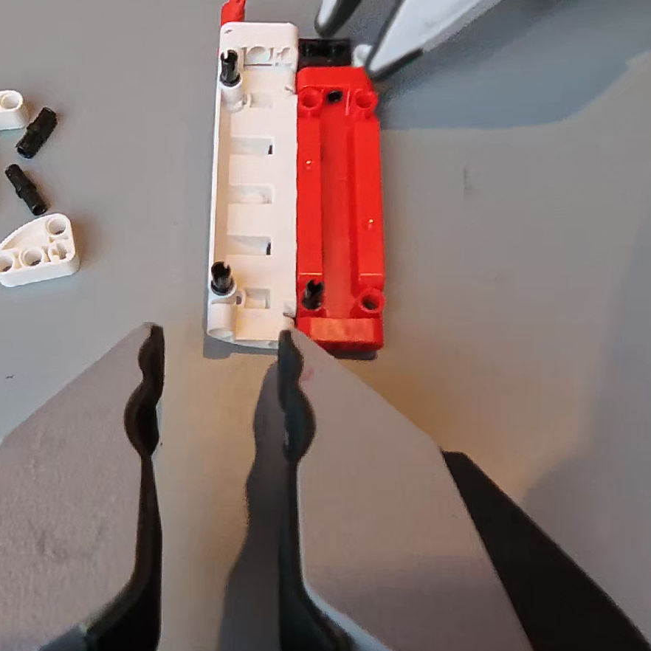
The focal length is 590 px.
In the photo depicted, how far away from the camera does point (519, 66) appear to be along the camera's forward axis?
219 mm

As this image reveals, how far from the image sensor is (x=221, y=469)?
0.495ft

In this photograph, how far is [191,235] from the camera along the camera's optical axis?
0.174 meters

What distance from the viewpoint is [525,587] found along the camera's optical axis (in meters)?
0.075

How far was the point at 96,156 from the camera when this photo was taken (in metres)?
0.177

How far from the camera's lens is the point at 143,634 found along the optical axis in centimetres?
6.9

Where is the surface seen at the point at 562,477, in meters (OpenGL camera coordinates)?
(0.062, -0.042, -0.169)

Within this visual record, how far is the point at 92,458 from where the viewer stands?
0.086m

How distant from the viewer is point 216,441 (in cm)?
15.3

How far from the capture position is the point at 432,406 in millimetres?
169
